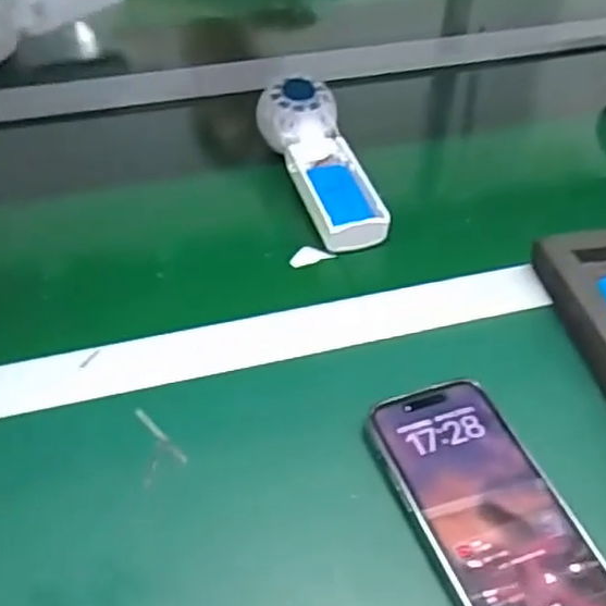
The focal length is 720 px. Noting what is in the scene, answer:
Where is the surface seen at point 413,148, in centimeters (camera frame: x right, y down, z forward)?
(18.1, -25.3, 120.6)

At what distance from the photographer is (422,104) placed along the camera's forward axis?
1.177 m

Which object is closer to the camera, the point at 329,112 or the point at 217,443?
the point at 217,443

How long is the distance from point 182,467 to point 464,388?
164 mm

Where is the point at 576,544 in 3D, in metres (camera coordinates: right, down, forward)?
(0.132, 0.117, 0.353)

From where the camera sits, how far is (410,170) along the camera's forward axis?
121.9cm

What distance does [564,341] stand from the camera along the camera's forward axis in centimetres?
46.2

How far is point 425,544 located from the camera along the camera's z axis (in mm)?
354

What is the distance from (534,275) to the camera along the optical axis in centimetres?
50.5

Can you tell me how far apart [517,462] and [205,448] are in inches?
6.59

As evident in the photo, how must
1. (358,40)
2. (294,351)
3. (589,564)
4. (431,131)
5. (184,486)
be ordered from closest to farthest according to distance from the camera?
(589,564), (184,486), (294,351), (358,40), (431,131)

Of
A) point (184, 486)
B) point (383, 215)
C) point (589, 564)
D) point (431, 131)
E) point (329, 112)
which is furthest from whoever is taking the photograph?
point (431, 131)

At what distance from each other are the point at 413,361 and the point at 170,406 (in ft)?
0.505

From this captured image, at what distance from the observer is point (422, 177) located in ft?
4.075

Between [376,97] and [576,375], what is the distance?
0.804 metres

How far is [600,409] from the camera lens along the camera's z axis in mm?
432

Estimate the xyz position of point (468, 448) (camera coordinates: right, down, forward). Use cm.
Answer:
(8.8, 7.8, 38.9)

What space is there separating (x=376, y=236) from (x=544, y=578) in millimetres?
260

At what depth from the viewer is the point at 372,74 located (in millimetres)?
1139

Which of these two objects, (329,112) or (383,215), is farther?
(329,112)

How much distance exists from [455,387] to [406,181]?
33.61 inches

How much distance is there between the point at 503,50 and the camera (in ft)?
3.644

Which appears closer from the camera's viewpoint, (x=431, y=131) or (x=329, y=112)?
(x=329, y=112)
